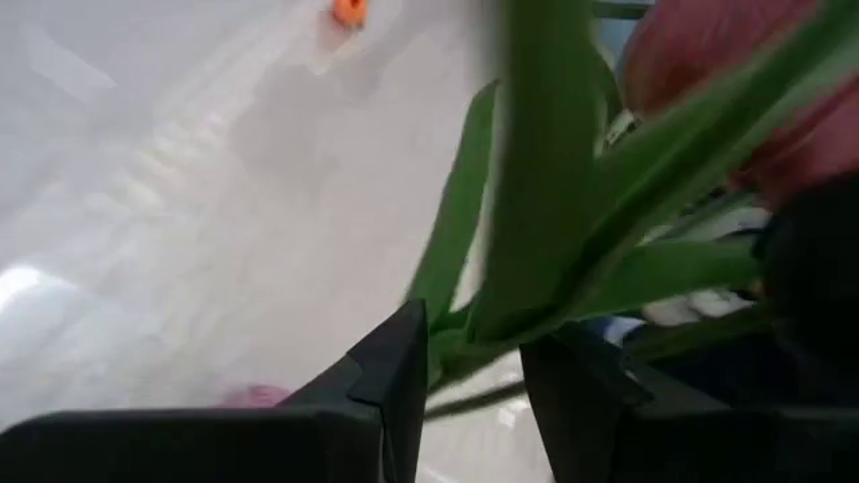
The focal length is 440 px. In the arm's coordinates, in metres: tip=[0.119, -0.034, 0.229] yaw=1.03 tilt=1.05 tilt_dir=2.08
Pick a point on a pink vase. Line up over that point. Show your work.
Pink vase: pixel (255, 395)
Spot straight below the gripper: (474, 321)
Offset right in the image ≈ 0.031 m, after correcting for the viewing angle (in raw pixels, the point is left of the landing spot)
Offset up in the image ≈ 0.018 m, after correcting for the viewing angle (in raw pixels, the point is below the landing spot)
Image right, in the arm's axes = (cos(yaw), sin(yaw)) = (cos(1.03), sin(1.03)) = (0.515, 0.857)
Image up, in the arm's axes = (-sin(yaw), cos(yaw)) = (-0.857, 0.515)
Move = offset right * image right + offset up * image up = 0.031 * (0.515, 0.857) + 0.018 * (-0.857, 0.515) = (0.001, 0.036) m
Target = tip + move = (0.119, -0.034) + (0.001, 0.036) = (0.120, 0.002) m
Length of the move = sqrt(0.001^2 + 0.036^2) = 0.036 m
Already lined up (within 0.02 m)? 0.036 >= 0.02, so no
